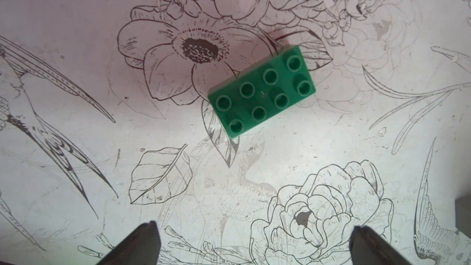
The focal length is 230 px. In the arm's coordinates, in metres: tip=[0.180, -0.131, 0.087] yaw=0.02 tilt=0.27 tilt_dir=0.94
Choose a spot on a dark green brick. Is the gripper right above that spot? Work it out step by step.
Dark green brick: at (261, 90)
Spot straight below the gripper: (239, 153)
Offset right in the image ≈ 0.012 m
Offset up in the image ≈ 0.049 m
Image right, in the arm's axes = (cos(yaw), sin(yaw)) = (cos(0.02), sin(0.02)) = (1.000, 0.020)
Image up, in the arm's axes = (-sin(yaw), cos(yaw)) = (-0.020, 1.000)
Move = offset right × image right + offset up × image up = 0.012 × (1.000, 0.020) + 0.049 × (-0.020, 1.000) = (0.011, 0.049) m
Goal = tip + move = (0.180, -0.131) + (0.011, 0.049) = (0.191, -0.082) m
Distance to move = √(0.011² + 0.049²) = 0.050 m
Lined up (within 0.02 m)? 0.050 ≥ 0.02, so no
